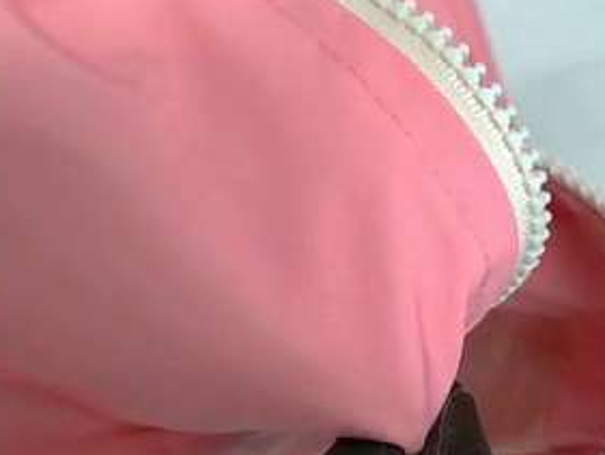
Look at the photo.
I need the actual distance from the spot at pixel [328, 305] to the zipper teeth located at [479, 111], not the on-screen one. (in cm)
Not visible? Then just say not visible. -> 3.7
